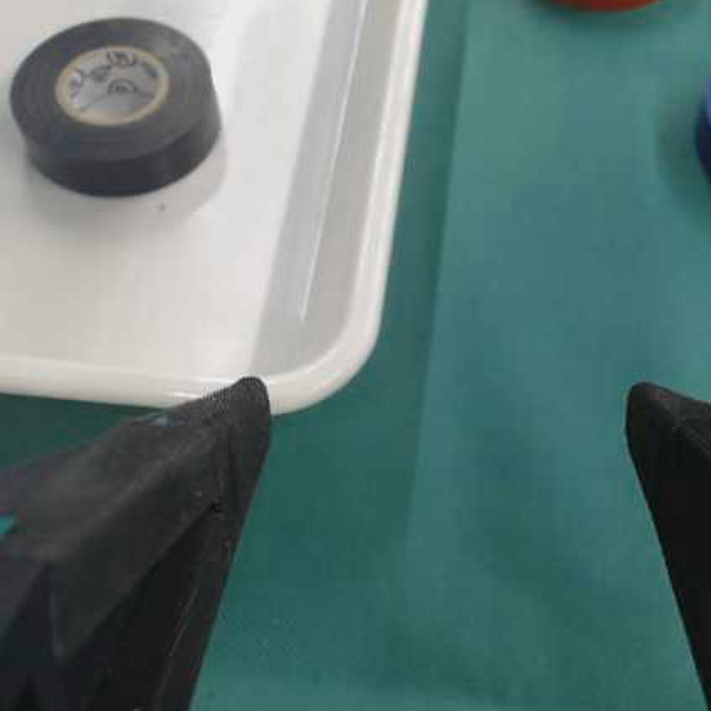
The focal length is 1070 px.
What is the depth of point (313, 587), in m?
0.296
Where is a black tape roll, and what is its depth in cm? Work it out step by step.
Pixel: (115, 103)
Edge pixels: (20, 129), (212, 86)
Apparent size = √((212 - 20)² + (129 - 86)²) = 197 px
True size ≈ 6.4 cm
Depth = focal length · true size / apparent size = 1070 · 6.4 / 197 = 34.8 cm
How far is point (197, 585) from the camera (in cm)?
13.6
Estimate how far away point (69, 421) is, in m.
0.319
